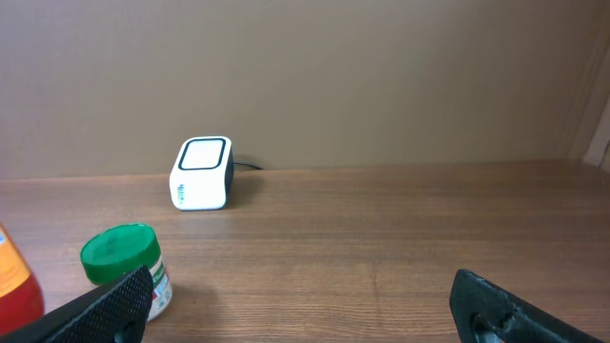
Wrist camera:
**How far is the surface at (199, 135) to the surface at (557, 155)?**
They're about 0.730 m apart.

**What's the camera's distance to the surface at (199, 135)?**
The depth is 0.623 m.

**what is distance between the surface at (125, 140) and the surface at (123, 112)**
Somewhere around 0.058 m.

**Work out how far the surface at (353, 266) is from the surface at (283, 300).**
Roughly 0.096 m.

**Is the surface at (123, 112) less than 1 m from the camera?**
yes

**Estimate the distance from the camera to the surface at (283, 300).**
Somewhere near 0.329 m.

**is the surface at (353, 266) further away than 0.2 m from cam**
yes

